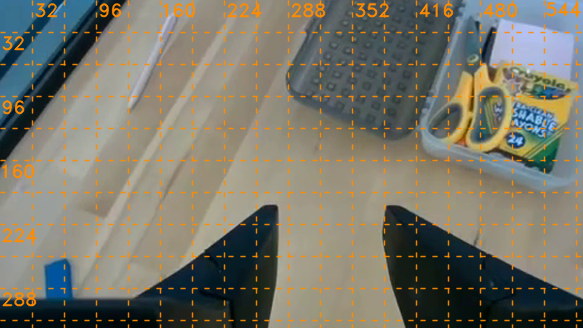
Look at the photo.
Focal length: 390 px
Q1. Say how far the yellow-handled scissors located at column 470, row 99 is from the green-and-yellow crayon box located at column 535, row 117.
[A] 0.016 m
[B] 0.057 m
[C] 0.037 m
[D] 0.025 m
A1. B

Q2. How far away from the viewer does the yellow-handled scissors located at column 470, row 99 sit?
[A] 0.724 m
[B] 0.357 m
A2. B

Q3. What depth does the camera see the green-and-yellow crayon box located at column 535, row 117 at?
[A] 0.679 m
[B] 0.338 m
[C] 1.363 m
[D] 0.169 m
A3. B

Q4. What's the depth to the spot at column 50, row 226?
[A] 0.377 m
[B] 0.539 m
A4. A

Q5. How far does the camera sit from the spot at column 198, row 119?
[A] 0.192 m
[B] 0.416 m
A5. B

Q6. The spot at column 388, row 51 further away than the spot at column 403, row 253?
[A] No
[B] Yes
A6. B

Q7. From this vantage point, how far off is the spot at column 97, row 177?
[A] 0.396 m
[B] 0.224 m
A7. A

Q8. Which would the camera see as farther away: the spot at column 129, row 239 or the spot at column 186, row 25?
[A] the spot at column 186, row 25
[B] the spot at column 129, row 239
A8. A

